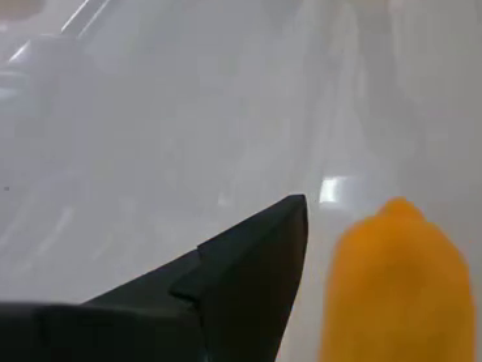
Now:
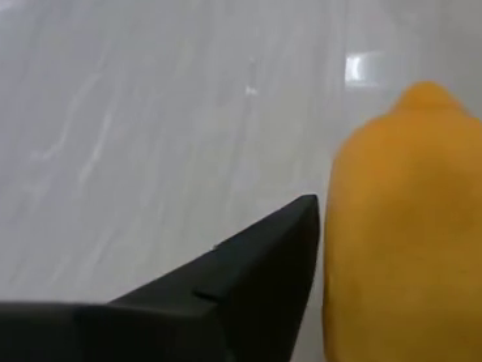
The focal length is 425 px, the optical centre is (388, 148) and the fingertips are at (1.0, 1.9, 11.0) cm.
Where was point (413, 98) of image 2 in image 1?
[393, 206]
